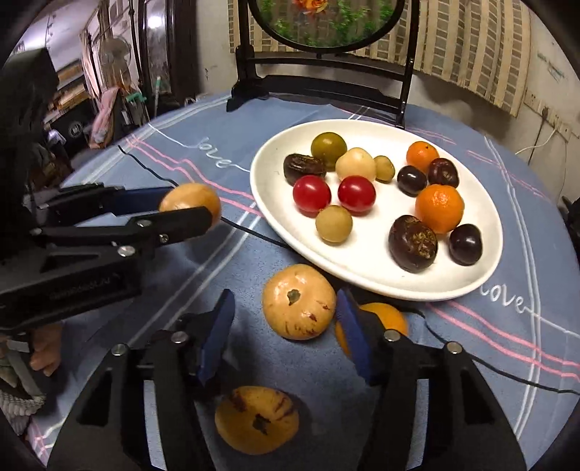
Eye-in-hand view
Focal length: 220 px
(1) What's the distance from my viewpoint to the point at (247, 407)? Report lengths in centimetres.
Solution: 7.9 centimetres
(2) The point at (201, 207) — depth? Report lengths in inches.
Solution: 5.0 inches
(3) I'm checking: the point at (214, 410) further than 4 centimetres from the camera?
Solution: yes
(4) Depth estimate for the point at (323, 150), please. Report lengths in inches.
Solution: 8.3 inches
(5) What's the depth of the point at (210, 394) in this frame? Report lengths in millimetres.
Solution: 104 millimetres
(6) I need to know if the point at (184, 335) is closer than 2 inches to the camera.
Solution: no
